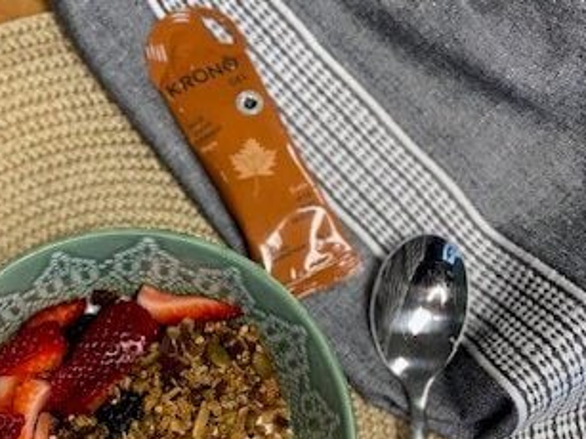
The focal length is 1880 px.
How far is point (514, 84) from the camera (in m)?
0.671
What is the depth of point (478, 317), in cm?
68.0
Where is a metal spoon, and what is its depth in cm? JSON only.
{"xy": [417, 361], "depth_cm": 67.7}
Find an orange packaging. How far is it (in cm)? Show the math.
Pixel: (247, 149)
Opposite edges: (170, 16), (323, 287)
Size in pixels = sqrt((323 - 170)^2 + (287 - 16)^2) = 311 px
Actual size: about 11.2 cm
Distance from the camera = focal length * actual size / size in pixels = 1880 * 11.2 / 311 = 67.7 cm
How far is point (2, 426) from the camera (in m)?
0.653
